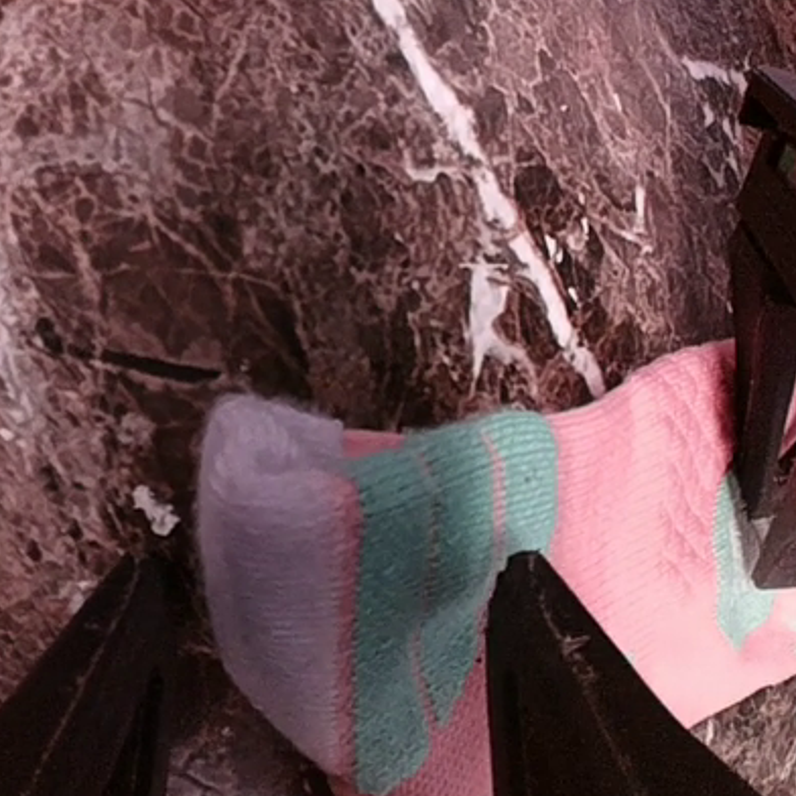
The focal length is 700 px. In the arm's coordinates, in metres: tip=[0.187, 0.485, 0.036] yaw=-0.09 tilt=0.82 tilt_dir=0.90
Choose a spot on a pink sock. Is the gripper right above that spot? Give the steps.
Pink sock: at (354, 551)
Where the gripper would land: (332, 588)
Gap right in the image ≈ 0.000 m
Gap up in the image ≈ 0.006 m
Image right, in the arm's axes = (cos(yaw), sin(yaw)) = (cos(-0.09), sin(-0.09)) = (0.996, -0.090)
Image up, in the arm's axes = (-sin(yaw), cos(yaw)) = (0.090, 0.996)
Move = gap right * image right + gap up * image up = 0.000 * (0.996, -0.090) + 0.006 * (0.090, 0.996) = (0.001, 0.006) m
Goal = tip + move = (0.187, 0.485) + (0.001, 0.006) = (0.188, 0.491) m
Length of the move = sqrt(0.001^2 + 0.006^2) = 0.006 m
Lined up (within 0.02 m)? 0.006 < 0.02, so yes
